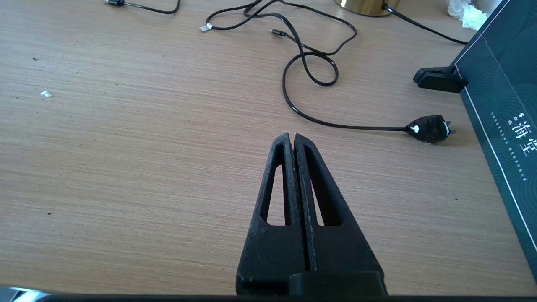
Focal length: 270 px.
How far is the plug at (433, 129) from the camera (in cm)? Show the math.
Actual size ≈ 4.6 cm
Opposite edges: (407, 133), (448, 127)
Size in pixels = √((448 - 407)² + (133 - 127)²) = 41 px
Depth = focal length · actual size / size in pixels = 270 · 4.6 / 41 = 30.3 cm
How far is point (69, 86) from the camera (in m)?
0.306
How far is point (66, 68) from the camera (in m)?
0.320
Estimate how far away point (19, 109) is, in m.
0.281
